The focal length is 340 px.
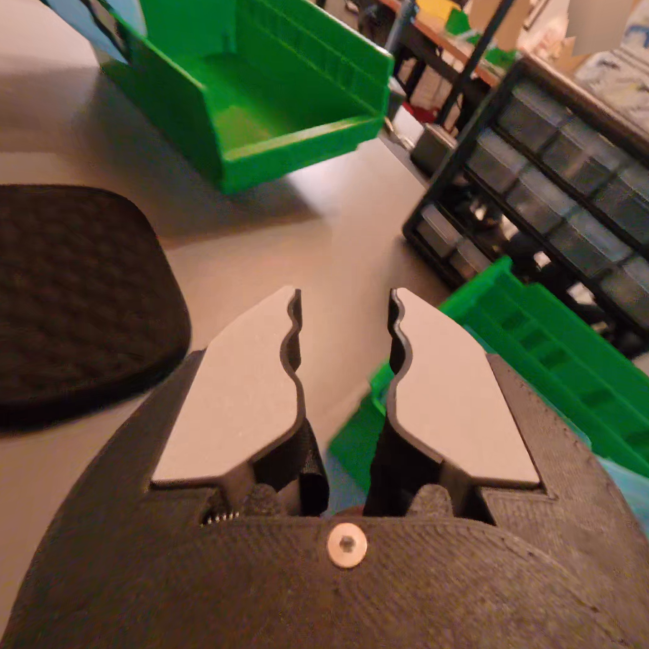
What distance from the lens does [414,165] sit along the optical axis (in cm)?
58.4

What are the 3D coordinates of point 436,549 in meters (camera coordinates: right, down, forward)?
(0.017, 0.033, 0.050)

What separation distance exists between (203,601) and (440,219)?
39.7 centimetres

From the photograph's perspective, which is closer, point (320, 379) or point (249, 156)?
point (320, 379)

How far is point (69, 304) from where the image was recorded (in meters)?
0.219

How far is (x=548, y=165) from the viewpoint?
11.37 inches

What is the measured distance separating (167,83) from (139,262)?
159 mm

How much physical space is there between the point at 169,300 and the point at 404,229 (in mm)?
291

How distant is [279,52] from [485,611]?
1.771 feet

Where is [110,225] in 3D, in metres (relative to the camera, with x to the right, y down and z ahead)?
(-0.160, -0.076, 0.262)

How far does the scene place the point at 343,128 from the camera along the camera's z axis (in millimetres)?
345

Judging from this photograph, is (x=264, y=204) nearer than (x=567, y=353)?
No

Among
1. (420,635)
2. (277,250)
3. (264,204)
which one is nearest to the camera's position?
(420,635)

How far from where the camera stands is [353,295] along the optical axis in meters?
0.338

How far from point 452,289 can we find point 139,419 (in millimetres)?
381

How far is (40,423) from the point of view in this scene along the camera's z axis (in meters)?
0.195

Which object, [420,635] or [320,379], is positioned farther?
[320,379]

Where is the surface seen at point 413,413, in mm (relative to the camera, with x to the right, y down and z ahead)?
(20, 20, 76)

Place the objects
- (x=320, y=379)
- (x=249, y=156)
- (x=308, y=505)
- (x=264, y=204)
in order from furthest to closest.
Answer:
1. (x=264, y=204)
2. (x=249, y=156)
3. (x=320, y=379)
4. (x=308, y=505)

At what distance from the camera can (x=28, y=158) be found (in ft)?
0.963

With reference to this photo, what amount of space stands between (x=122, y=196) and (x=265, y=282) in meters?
0.133

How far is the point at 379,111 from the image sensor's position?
0.366 metres

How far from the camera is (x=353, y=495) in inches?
9.00
